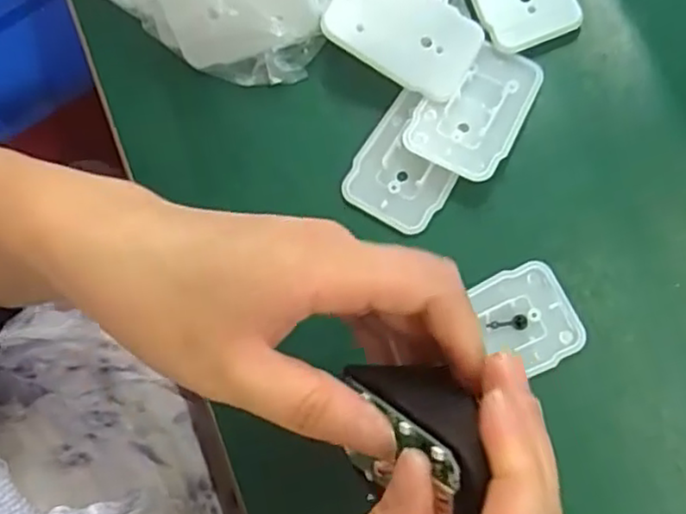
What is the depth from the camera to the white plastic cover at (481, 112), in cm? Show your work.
Edges: (504, 52), (444, 169)
Actual span parallel to the image plane ≈ 6.0 cm
Apparent span = √((504 − 444)² + (169 − 52)²) = 131 px
Focal length ≈ 680 px
Depth = focal length × actual span / apparent span = 680 × 6.0 / 131 = 31.1 cm
